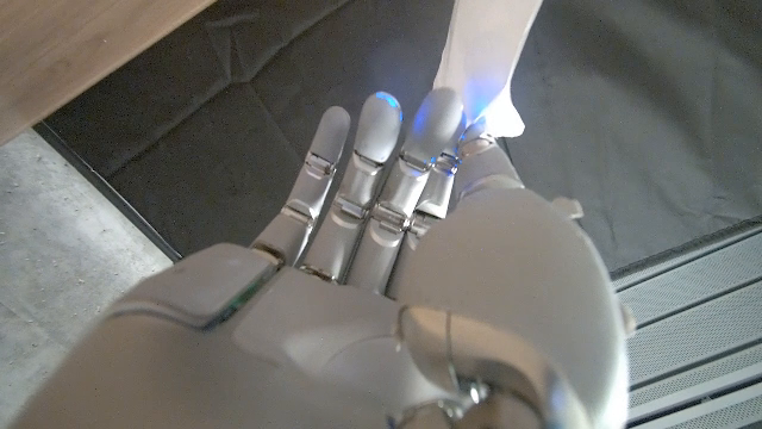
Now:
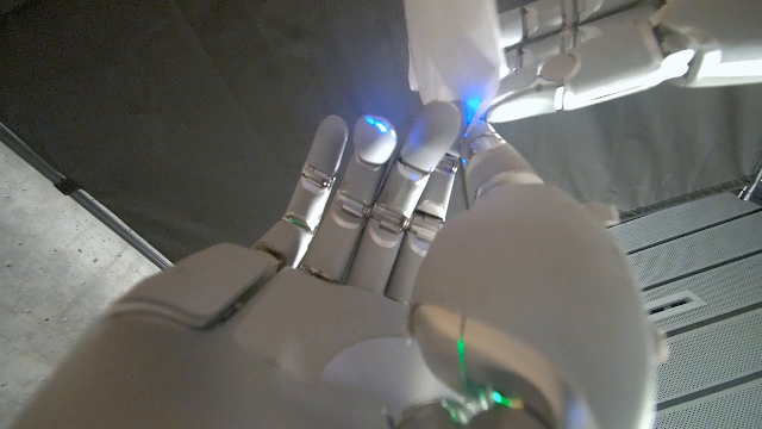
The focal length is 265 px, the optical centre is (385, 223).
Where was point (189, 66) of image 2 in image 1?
[273, 150]
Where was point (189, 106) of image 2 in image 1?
[273, 183]
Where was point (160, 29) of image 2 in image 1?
[253, 127]
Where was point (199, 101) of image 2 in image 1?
[280, 177]
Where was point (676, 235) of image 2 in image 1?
out of view
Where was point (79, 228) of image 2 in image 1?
hidden
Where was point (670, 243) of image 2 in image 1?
out of view
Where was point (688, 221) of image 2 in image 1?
out of view
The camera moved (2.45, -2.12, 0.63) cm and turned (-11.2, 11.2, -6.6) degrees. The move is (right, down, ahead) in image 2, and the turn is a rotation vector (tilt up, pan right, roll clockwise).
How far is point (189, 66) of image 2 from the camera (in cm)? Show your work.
Same point in image 1: (273, 150)
Lens distortion: small, but non-square pixels can throw off triangulation
Depth by eye ~ 43.0 cm
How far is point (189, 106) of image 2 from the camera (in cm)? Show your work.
Same point in image 1: (273, 183)
Lens distortion: small, but non-square pixels can throw off triangulation
Depth by eye ~ 46.2 cm
